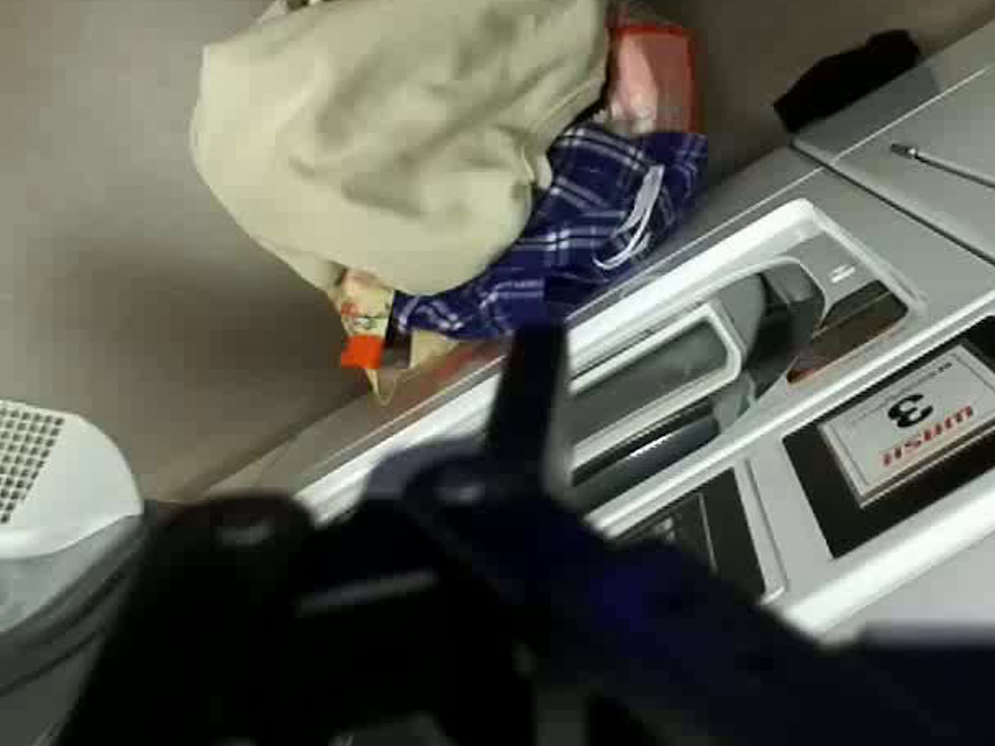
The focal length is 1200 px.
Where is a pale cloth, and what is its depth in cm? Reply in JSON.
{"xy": [389, 99], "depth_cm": 113.1}
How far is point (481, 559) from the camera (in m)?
0.104
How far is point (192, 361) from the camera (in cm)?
149.8
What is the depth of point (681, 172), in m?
1.305
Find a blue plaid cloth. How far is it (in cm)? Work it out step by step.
Location: (623, 189)
Opposite edges: (458, 337), (667, 133)
Apparent size = sqrt((667 - 458)^2 + (337 - 133)^2) = 292 px
Actual size: about 31.8 cm
Depth = focal length * actual size / apparent size = 1200 * 31.8 / 292 = 130.7 cm
